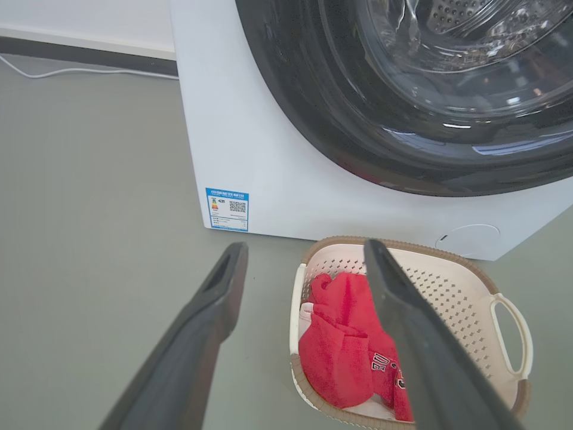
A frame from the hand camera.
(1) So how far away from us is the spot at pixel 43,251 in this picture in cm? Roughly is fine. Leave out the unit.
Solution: 51
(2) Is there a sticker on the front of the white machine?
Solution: Yes, a blue and white one.
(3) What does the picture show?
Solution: Two dark gripper fingers reach toward a basket holding red fabric, on a grey floor in front of a white front-loading washing machine.
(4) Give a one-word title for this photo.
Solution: Laundry
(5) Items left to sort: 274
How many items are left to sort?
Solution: 274 items
